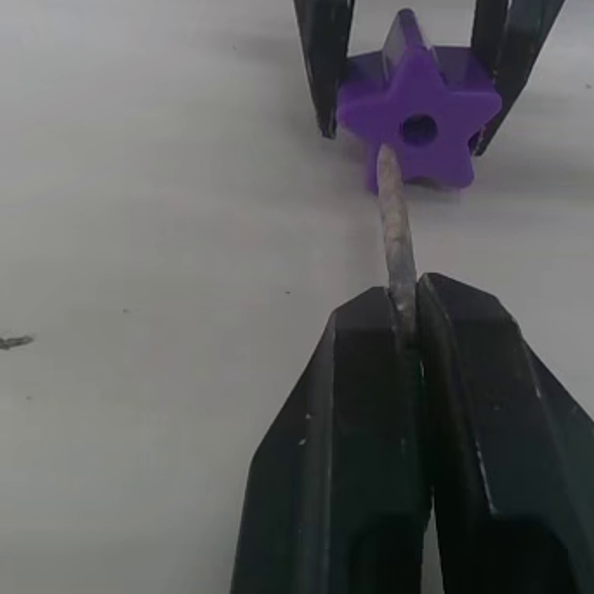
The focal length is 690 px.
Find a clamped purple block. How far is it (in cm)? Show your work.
Pixel: (417, 96)
Opposite edges: (345, 82), (476, 133)
Size in pixels = sqrt((476 - 345)^2 + (133 - 82)^2) = 141 px
Physical size: about 2.8 cm
Depth = focal length * physical size / size in pixels = 690 * 2.8 / 141 = 13.7 cm
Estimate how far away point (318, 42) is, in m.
0.136
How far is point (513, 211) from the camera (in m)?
0.145
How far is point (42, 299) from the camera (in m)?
0.120
